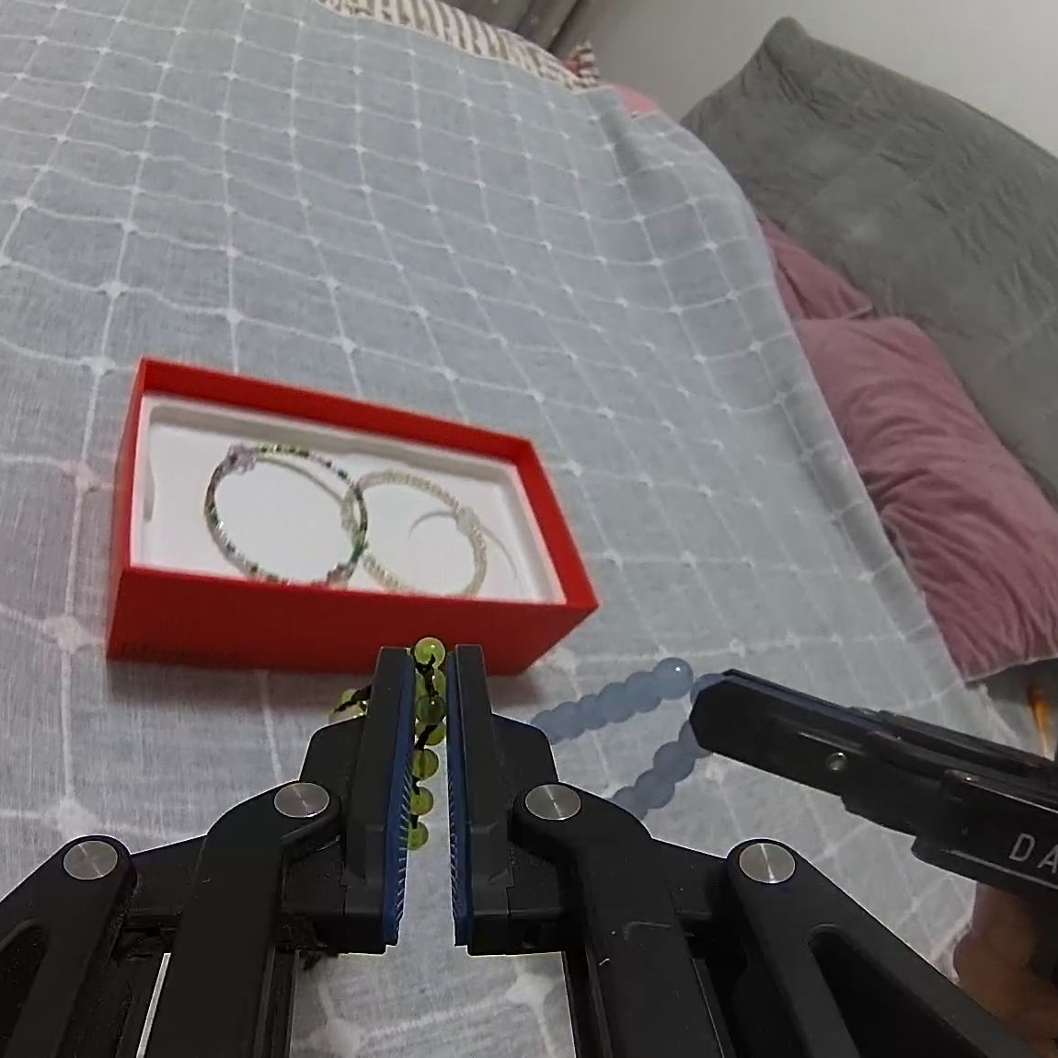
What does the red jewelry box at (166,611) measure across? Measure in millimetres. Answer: I'd say 108mm.
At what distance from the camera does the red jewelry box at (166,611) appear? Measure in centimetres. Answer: Estimated at 19.3cm.
